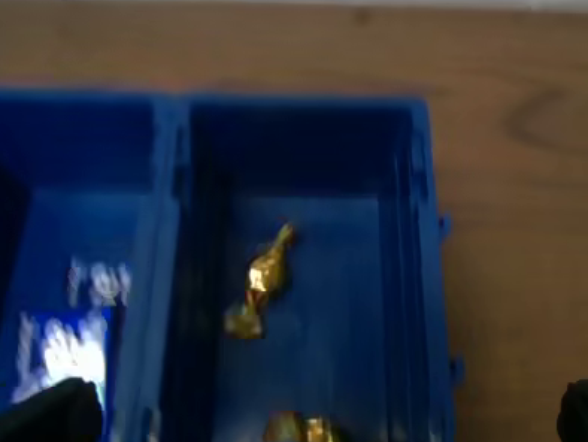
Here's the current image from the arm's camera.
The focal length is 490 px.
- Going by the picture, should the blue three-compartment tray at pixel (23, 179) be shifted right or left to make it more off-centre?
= left
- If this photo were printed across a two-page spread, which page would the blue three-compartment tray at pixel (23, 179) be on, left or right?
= left
